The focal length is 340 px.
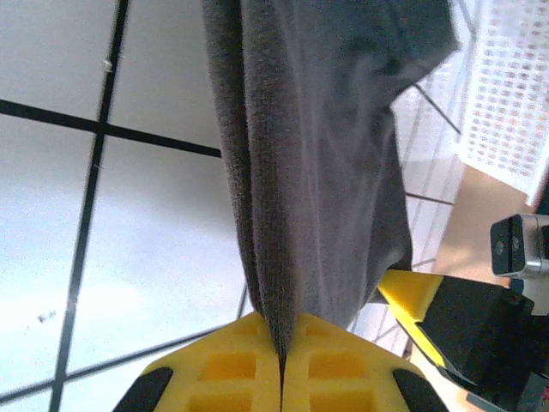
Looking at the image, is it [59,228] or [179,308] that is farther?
[179,308]

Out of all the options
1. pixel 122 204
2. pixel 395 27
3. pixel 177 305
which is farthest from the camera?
pixel 395 27

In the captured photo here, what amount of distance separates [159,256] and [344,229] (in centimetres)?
12.0

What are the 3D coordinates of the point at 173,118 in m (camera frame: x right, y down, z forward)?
(-0.040, -0.036, 0.136)

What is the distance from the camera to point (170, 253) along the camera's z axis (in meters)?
0.15

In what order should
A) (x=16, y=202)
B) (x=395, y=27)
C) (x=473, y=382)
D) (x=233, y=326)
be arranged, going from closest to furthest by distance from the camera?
(x=233, y=326) < (x=16, y=202) < (x=473, y=382) < (x=395, y=27)

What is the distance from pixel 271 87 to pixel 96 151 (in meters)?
0.07

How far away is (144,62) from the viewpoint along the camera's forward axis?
121mm

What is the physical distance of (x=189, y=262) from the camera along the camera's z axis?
16.6cm

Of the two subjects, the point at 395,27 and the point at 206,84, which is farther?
the point at 395,27

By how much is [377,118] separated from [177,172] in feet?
0.58

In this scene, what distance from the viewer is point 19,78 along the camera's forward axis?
9.6 cm

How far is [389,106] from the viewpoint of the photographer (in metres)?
0.28

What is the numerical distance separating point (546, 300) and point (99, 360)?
25.6 cm

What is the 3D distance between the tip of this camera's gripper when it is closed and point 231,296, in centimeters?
10.9

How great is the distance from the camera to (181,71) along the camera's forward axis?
133mm

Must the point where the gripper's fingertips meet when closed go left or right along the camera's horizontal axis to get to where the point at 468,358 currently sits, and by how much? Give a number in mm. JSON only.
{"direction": "right", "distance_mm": 112}

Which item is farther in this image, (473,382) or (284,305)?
(473,382)

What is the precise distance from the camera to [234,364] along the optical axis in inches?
2.83

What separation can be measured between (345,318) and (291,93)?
165 millimetres

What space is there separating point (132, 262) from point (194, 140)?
0.06 m

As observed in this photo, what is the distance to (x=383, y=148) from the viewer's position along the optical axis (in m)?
0.27

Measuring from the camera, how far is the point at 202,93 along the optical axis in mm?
142

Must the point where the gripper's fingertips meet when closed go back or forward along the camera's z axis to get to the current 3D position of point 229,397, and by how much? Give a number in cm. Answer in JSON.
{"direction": "back", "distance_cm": 3.6}

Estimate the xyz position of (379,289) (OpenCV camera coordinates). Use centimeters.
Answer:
(7.5, 5.7, 23.7)

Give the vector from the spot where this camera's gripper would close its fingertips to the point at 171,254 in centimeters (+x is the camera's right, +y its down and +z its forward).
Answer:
(-4.8, -1.3, 6.3)

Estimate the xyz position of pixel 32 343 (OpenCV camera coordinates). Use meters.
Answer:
(-0.086, 0.049, 0.121)
